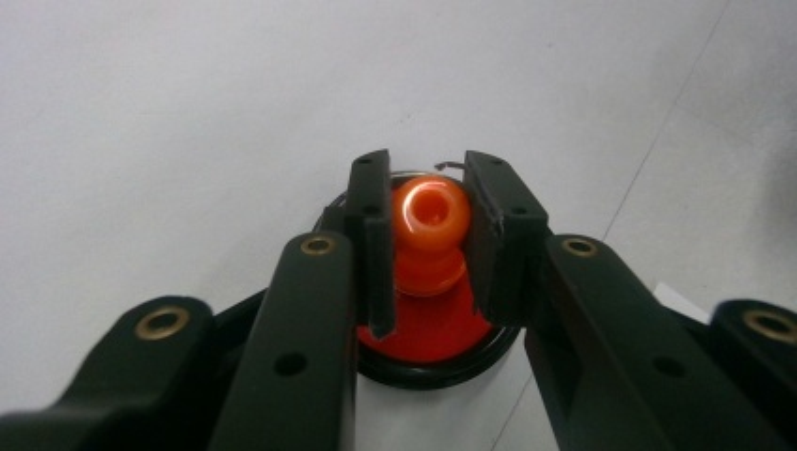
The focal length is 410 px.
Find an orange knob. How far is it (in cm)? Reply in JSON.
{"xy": [429, 202], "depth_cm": 10.2}
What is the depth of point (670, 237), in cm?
14.8
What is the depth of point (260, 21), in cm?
17.9
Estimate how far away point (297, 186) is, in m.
0.14
